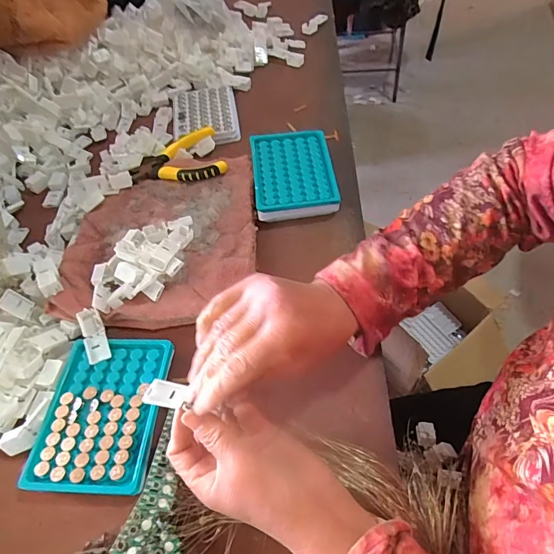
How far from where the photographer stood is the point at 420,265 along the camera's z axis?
315mm

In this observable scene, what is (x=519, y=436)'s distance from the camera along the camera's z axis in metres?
0.253

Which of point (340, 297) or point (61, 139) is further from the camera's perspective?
point (61, 139)

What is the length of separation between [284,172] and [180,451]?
13.34 inches

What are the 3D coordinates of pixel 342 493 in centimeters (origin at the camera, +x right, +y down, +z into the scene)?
(4.5, 14.9, 26.0)

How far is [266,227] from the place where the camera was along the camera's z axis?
472 mm

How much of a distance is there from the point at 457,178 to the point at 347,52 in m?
1.958

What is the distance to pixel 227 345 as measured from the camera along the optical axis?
0.849ft

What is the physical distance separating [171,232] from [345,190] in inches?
8.33

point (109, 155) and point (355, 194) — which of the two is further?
point (109, 155)

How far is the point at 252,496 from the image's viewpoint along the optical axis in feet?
0.780

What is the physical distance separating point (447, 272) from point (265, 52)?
1.774 feet

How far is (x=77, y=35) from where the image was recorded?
61.6cm

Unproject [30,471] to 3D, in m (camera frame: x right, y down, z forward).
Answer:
(-0.195, 0.155, 0.317)

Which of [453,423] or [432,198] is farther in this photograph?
[453,423]

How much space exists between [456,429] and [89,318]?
0.447 meters

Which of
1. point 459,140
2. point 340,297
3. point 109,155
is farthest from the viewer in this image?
point 459,140

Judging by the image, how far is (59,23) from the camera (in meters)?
0.593

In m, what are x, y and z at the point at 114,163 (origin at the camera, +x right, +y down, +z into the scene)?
(-0.217, -0.150, 0.567)

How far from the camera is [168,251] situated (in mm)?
430

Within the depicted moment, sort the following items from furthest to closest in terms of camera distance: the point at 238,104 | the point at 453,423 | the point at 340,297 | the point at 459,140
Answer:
the point at 459,140
the point at 238,104
the point at 453,423
the point at 340,297

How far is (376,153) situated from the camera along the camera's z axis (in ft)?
5.514

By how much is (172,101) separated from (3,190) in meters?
0.271
